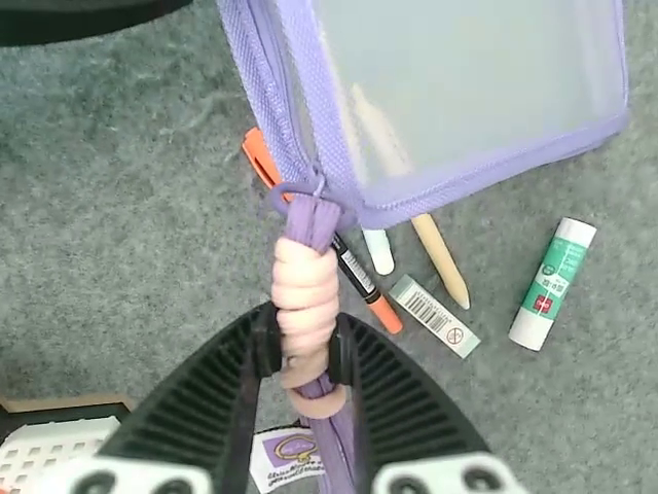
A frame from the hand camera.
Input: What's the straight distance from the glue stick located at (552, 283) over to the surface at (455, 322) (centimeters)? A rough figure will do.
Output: 6 cm.
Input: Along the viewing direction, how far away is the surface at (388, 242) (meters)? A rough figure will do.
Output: 0.27 m.
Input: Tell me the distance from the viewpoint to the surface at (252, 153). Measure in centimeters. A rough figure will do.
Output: 24 cm.
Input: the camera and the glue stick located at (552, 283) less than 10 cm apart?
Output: Nope.
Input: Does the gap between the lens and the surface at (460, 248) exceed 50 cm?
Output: Nope.
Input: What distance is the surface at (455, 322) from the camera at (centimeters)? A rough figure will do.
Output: 27 cm.
